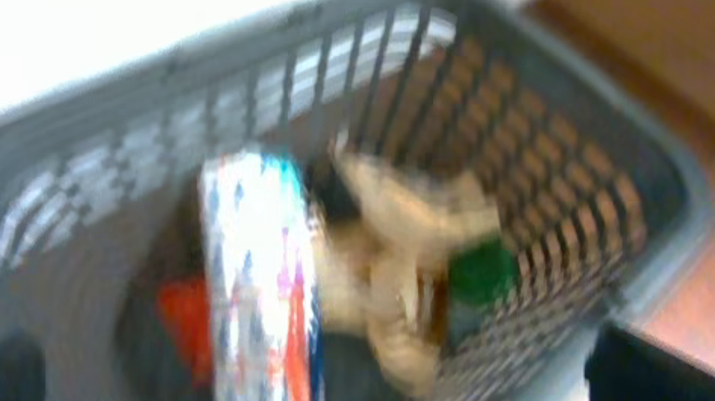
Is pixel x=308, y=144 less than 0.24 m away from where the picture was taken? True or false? false
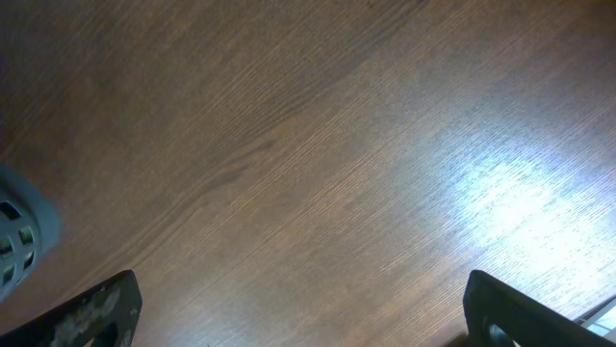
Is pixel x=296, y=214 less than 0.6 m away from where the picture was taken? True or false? true
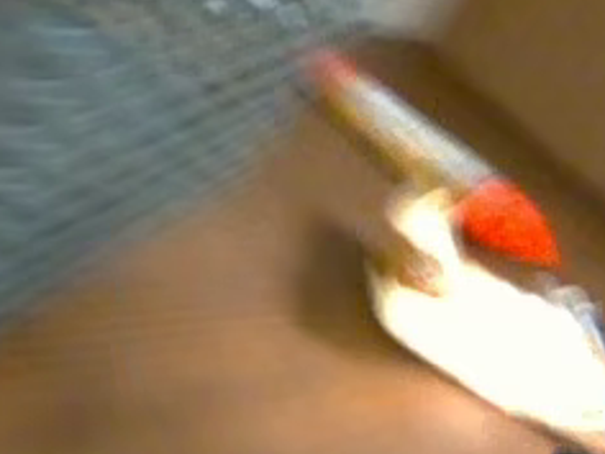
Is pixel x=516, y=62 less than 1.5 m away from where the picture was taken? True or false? true
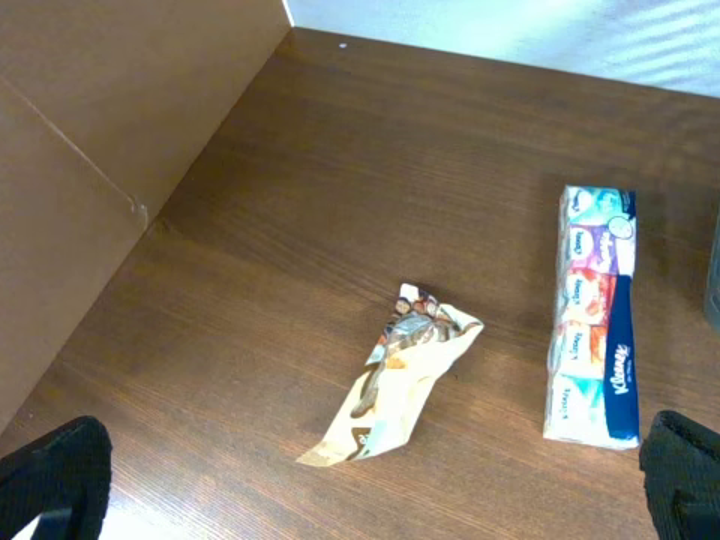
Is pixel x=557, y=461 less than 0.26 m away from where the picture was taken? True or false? false
